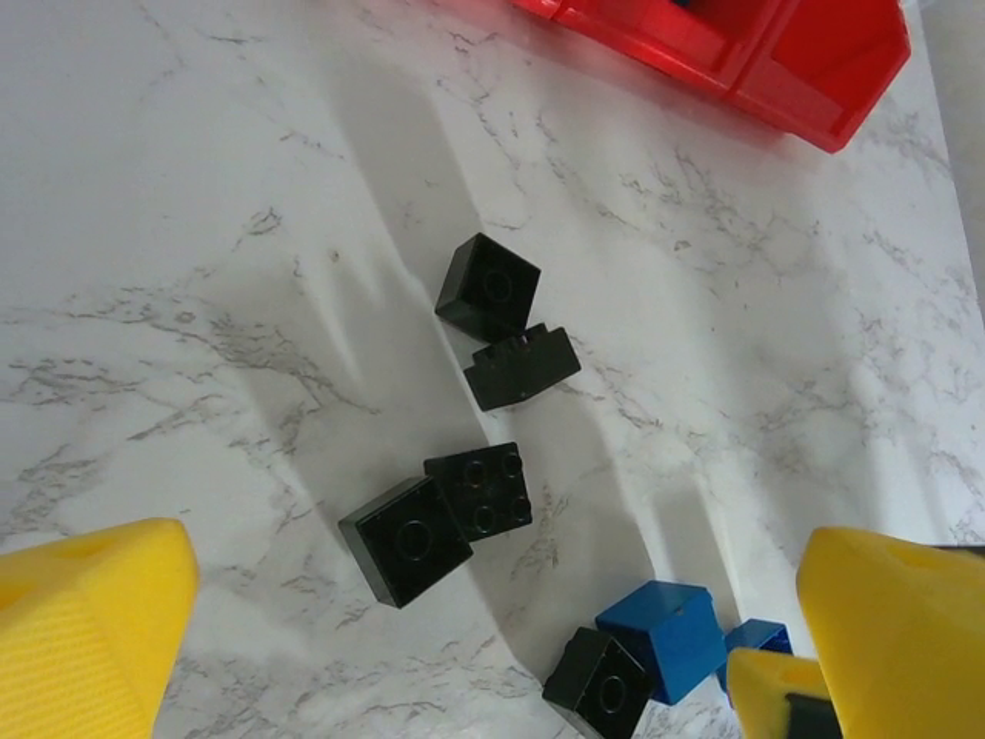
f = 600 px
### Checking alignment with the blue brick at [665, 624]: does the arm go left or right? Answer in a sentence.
The lateral correction needed for the blue brick at [665, 624] is to the right.

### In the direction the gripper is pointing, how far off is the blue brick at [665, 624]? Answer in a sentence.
Measured along the approach axis, the fingertips are short of the blue brick at [665, 624] by 88 mm.

